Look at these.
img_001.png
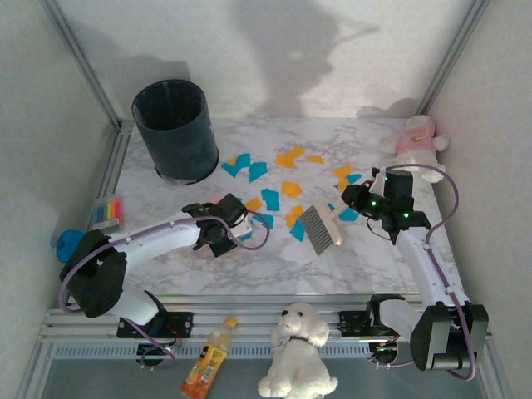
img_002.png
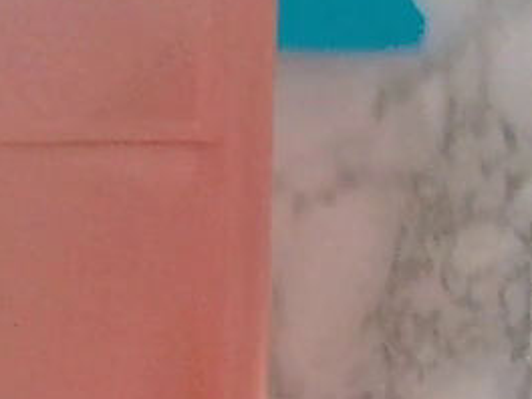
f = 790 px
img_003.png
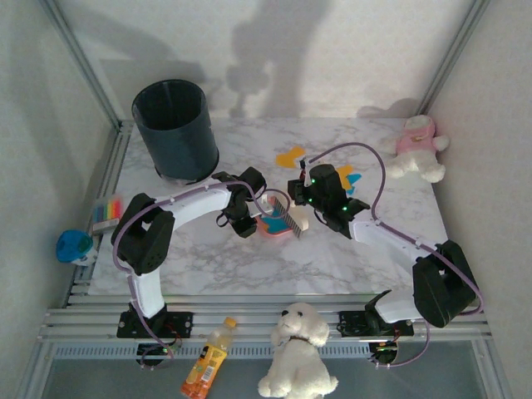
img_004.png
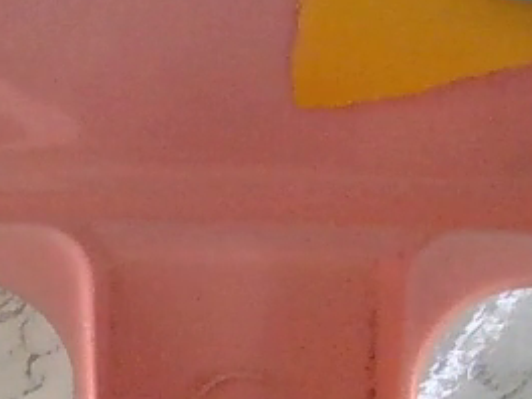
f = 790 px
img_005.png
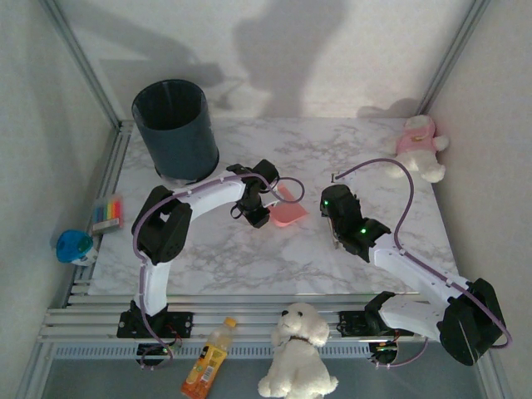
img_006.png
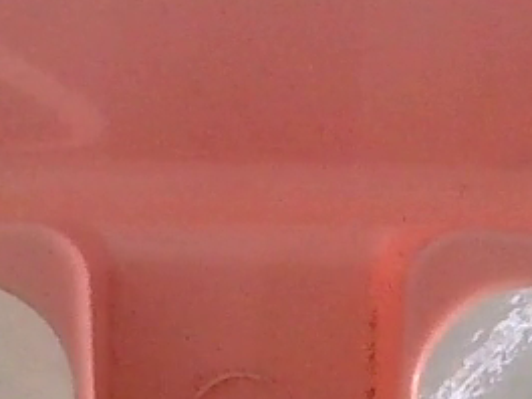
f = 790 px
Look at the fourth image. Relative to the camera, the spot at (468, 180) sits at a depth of 95 mm.
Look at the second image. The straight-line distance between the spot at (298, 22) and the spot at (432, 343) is 54 mm.
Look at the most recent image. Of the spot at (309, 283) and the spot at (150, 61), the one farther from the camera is the spot at (150, 61).
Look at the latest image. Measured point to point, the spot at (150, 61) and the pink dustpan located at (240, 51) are 11 mm apart.
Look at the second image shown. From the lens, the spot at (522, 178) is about 118 mm away.
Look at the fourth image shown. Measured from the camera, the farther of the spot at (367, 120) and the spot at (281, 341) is the spot at (367, 120).
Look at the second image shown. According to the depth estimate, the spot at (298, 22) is 119 mm from the camera.
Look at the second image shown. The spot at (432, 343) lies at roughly 126 mm from the camera.
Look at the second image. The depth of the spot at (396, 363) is 128 mm.
